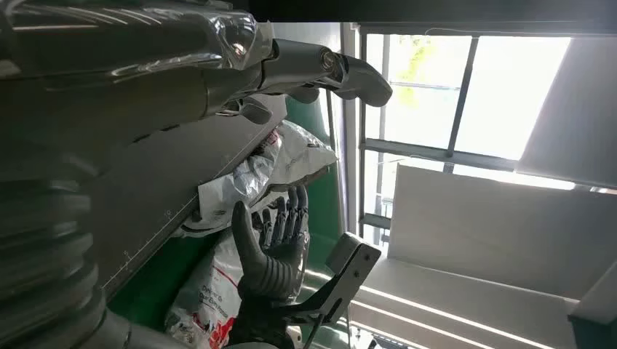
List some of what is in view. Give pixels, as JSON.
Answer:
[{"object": "package", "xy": [248, 182]}]

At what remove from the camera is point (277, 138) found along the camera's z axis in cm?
45.1
